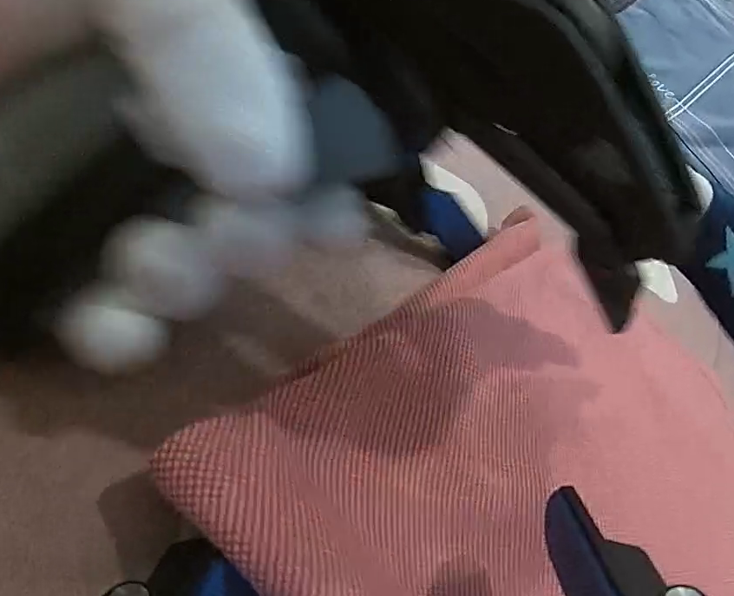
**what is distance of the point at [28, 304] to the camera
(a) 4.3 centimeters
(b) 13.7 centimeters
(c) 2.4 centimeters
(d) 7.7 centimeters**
(d)

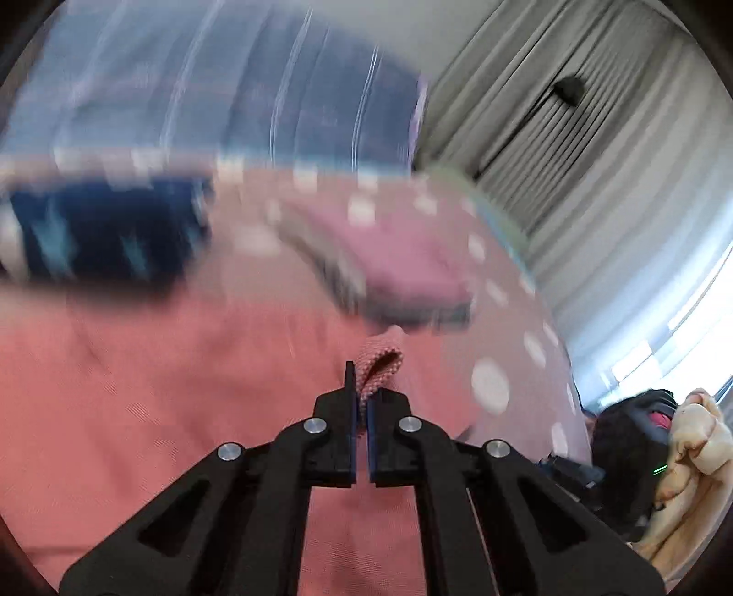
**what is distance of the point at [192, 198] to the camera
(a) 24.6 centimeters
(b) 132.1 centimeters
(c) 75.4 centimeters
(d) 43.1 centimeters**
(a)

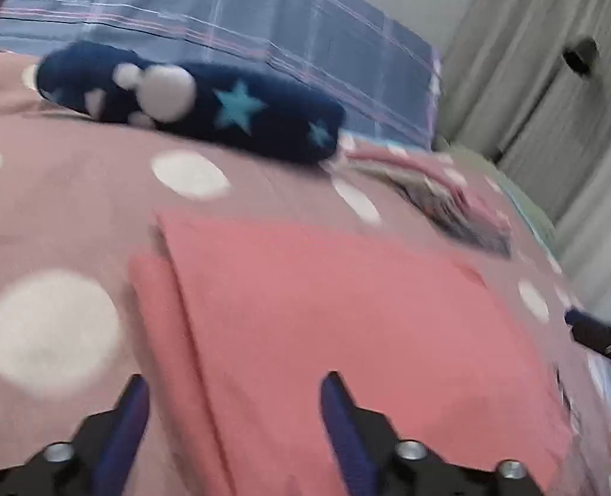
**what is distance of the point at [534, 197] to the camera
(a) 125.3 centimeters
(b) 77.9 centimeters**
(a)

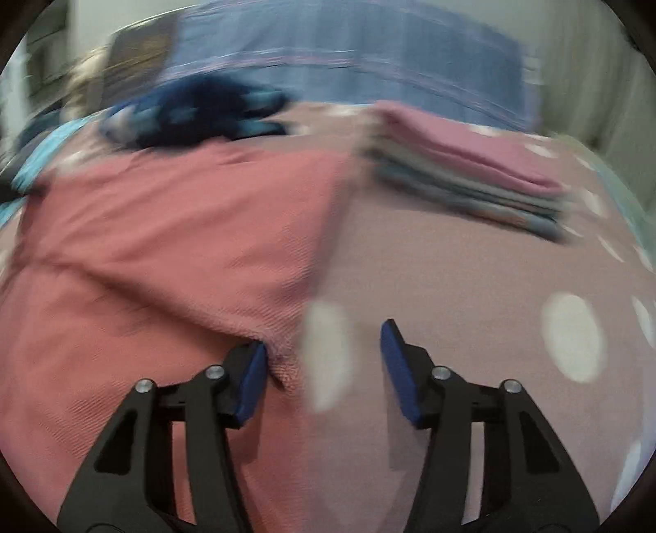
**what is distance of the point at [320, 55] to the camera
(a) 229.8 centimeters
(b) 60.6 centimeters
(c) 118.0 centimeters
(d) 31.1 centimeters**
(b)

